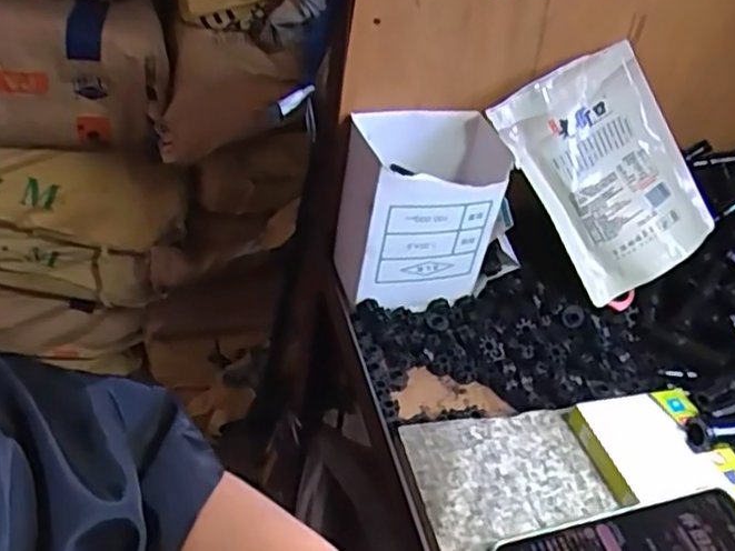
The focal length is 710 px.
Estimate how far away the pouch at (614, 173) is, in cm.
61.1
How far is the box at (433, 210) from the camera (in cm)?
61.5
